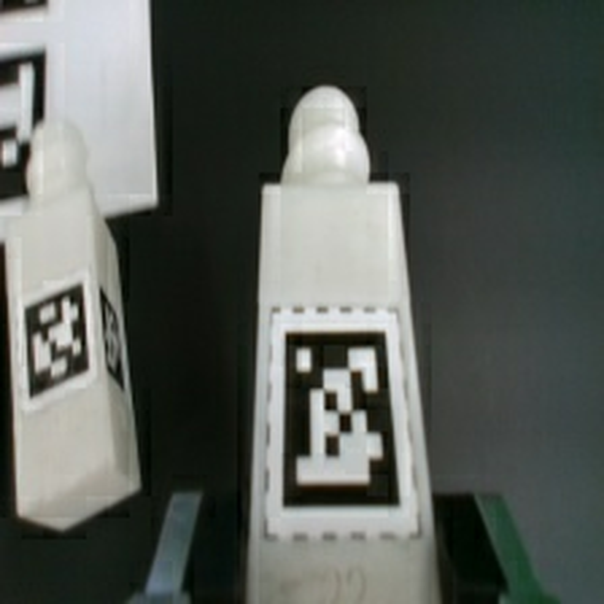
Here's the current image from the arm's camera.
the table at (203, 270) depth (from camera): 187 mm.
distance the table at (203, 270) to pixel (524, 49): 178 mm.
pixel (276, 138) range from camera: 204 mm.
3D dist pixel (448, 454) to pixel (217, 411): 96 mm.
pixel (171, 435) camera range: 171 mm.
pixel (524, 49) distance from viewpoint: 225 mm.
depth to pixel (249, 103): 208 mm.
